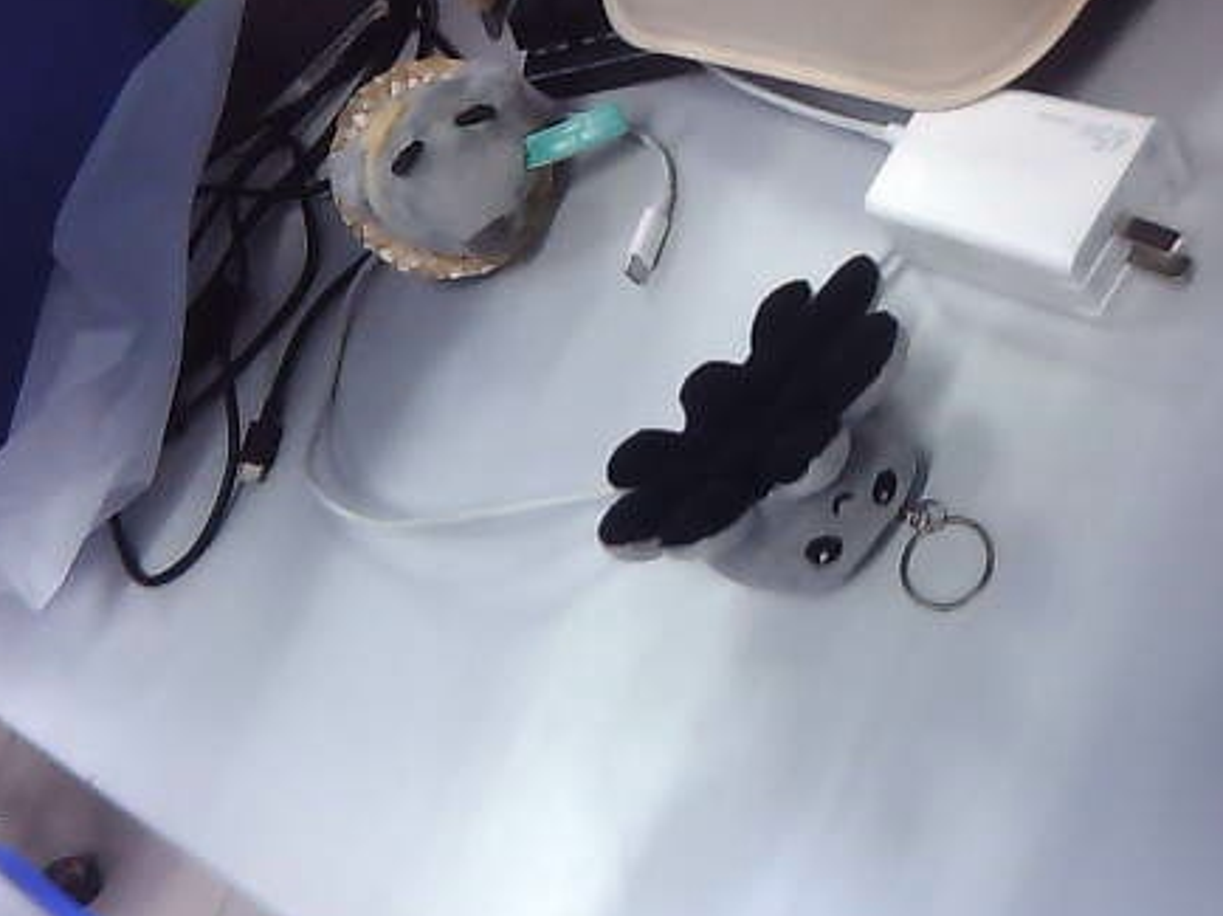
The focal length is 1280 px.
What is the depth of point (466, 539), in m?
0.422
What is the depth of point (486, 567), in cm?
41.2
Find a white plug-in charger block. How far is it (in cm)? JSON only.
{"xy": [1021, 190], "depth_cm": 31.5}
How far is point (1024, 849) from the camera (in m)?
0.290
